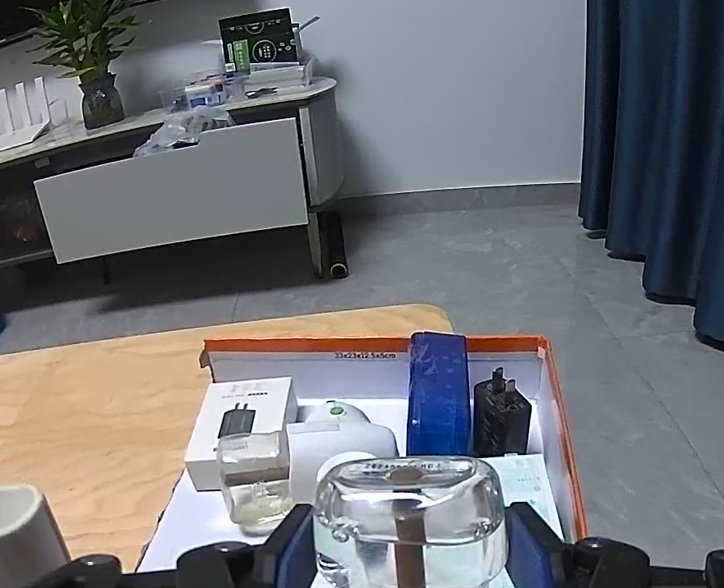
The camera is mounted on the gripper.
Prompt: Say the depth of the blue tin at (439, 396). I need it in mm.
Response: 311 millimetres.

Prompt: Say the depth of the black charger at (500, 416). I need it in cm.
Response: 31.5 centimetres.

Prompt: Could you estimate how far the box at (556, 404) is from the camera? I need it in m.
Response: 0.320 metres.

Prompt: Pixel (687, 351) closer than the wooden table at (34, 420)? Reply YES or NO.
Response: NO.

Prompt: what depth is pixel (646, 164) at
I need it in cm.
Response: 131.5 centimetres.

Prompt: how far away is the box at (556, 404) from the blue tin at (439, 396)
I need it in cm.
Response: 6.8 centimetres.

